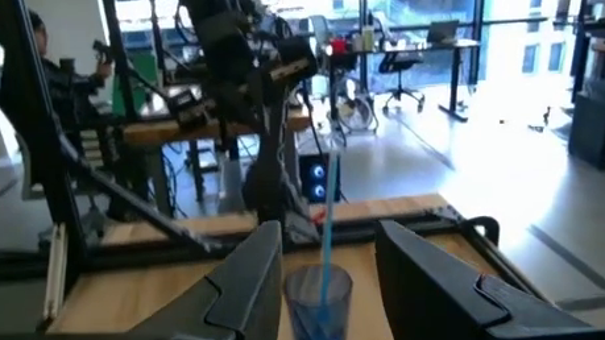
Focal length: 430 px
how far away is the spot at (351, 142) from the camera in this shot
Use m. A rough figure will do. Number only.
3.8
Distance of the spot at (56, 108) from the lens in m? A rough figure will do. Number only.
1.7
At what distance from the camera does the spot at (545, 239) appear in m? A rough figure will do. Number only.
2.3
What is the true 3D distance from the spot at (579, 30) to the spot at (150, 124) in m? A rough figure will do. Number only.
3.7
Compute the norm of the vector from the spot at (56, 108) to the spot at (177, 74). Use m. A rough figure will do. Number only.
1.4
